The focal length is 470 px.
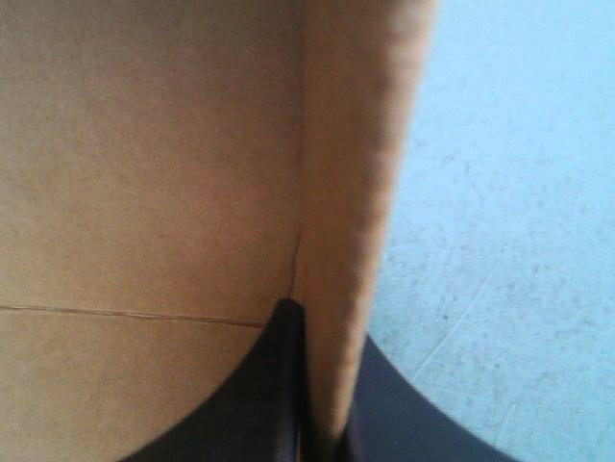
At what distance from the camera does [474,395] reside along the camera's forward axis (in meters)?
0.215

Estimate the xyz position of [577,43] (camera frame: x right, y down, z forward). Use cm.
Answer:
(13.3, -8.1, 23.7)

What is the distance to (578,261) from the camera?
0.224m

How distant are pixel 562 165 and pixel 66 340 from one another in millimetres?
238

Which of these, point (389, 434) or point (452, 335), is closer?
point (389, 434)

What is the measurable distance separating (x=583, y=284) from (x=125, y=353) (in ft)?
0.685

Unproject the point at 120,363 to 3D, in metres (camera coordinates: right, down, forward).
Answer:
(-0.080, 0.066, 0.206)

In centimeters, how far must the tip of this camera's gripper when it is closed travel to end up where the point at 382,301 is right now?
10.3

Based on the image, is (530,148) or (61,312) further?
(530,148)

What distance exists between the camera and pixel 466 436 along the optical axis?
2.58 inches

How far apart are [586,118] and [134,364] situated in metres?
0.238

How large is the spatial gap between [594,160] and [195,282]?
19.5 centimetres

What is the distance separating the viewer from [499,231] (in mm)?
224

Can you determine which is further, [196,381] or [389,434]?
[196,381]

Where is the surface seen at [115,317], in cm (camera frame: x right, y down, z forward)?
(-8.2, 4.7, 20.6)

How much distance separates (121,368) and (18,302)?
2.00 inches

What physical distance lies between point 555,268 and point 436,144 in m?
0.079

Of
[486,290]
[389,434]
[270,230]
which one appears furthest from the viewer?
[486,290]

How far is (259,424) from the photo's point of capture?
68 mm

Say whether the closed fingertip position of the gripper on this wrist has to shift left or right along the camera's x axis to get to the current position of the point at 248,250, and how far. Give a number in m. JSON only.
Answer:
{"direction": "left", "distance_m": 0.026}

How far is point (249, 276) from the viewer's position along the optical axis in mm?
201

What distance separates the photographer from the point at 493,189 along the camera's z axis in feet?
0.744

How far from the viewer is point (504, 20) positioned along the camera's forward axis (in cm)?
23.7

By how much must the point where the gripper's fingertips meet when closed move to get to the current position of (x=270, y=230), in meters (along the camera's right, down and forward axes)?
(-0.016, -0.023, 0.072)

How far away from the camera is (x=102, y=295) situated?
0.202 meters

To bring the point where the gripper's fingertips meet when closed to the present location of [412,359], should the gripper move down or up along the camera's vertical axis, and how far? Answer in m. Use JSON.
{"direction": "down", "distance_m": 0.036}

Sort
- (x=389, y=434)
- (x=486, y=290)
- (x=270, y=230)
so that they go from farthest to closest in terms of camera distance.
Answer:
(x=486, y=290)
(x=270, y=230)
(x=389, y=434)
